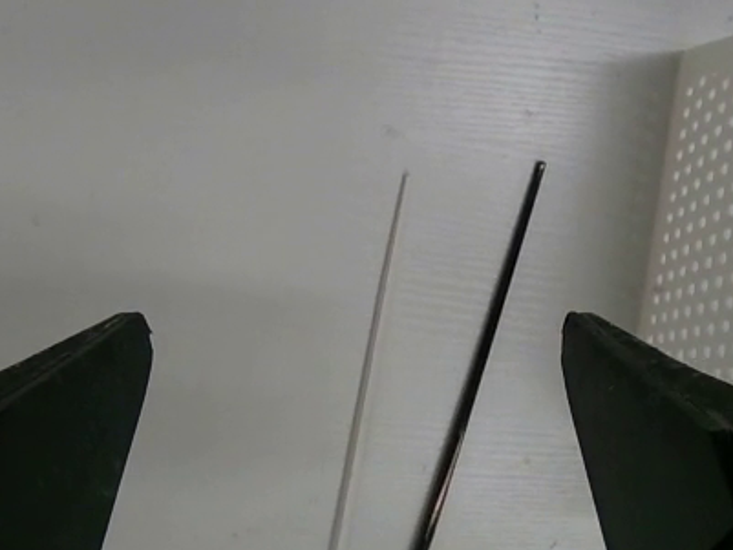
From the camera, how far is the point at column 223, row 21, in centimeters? 29.6 cm
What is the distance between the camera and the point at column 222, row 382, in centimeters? 31.9 cm
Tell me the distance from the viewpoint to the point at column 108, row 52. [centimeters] 29.5 cm
